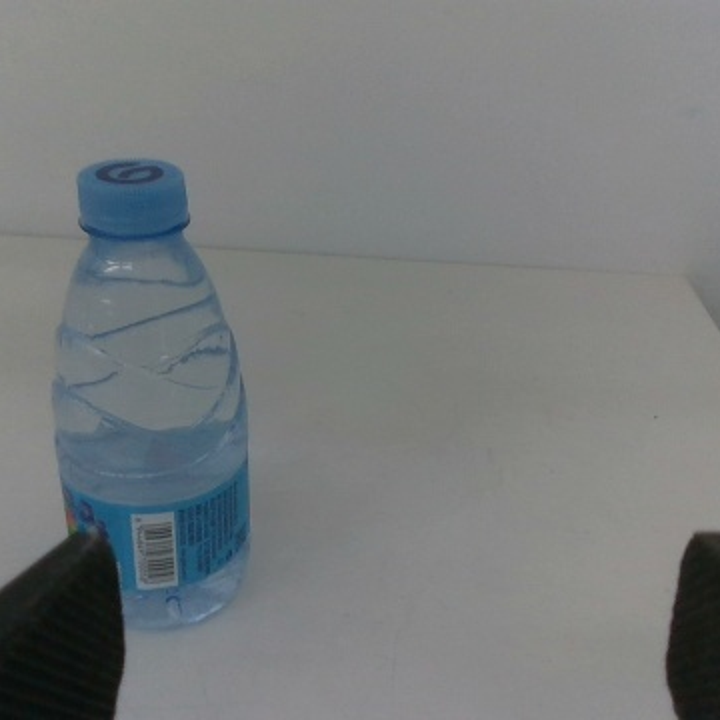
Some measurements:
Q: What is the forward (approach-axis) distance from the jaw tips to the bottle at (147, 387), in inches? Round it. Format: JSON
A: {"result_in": 7}
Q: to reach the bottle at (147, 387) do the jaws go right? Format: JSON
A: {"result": false}
